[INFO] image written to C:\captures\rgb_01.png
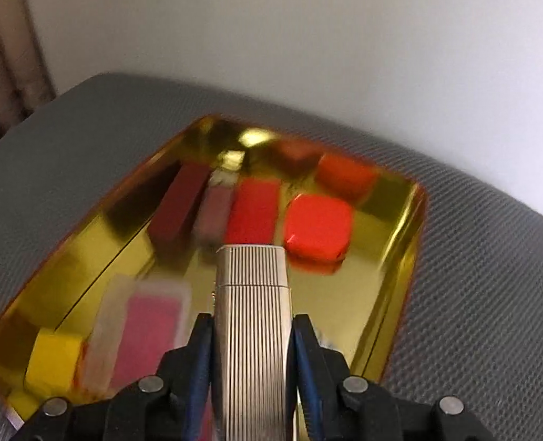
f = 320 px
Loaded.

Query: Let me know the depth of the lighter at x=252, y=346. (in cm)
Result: roughly 9.8 cm
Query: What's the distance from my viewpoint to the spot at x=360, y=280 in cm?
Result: roughly 21.5 cm
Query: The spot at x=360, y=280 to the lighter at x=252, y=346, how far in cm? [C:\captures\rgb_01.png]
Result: roughly 13.5 cm
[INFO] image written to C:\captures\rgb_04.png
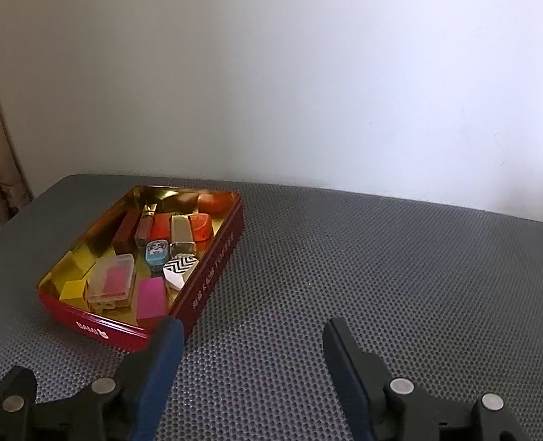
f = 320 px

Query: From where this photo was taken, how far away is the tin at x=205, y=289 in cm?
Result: roughly 35.0 cm
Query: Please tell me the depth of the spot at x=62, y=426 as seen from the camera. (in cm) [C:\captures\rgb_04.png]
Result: roughly 5.7 cm
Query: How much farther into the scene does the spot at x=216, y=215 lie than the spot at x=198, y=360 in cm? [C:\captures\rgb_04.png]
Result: roughly 16.8 cm
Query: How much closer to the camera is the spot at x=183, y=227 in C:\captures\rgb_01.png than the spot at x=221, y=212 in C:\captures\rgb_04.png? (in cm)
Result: 24.8 cm
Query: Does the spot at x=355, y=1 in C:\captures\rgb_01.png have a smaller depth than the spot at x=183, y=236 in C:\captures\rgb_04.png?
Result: yes
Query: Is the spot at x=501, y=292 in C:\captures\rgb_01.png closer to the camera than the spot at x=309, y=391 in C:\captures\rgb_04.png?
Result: yes
